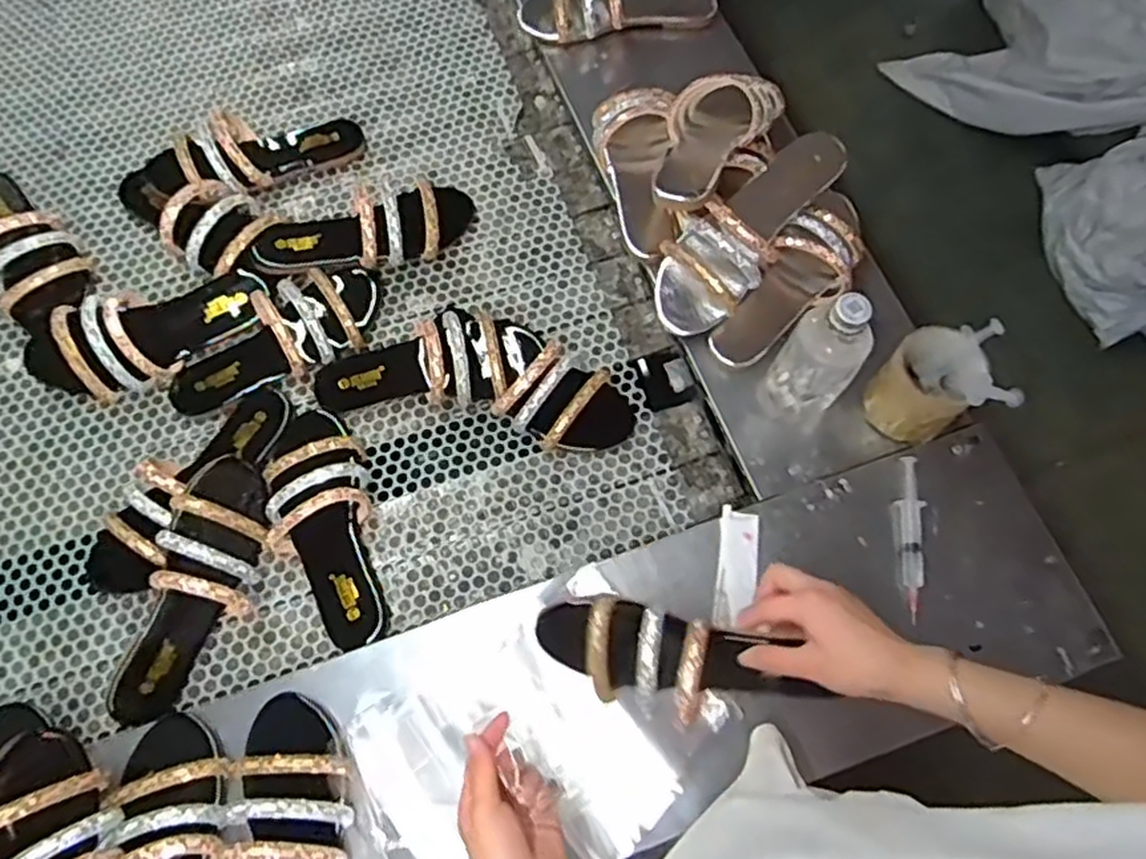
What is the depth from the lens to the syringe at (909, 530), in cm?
71.4
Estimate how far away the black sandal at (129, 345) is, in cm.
78.7
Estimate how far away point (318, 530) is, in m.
0.707
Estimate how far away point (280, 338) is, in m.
0.766
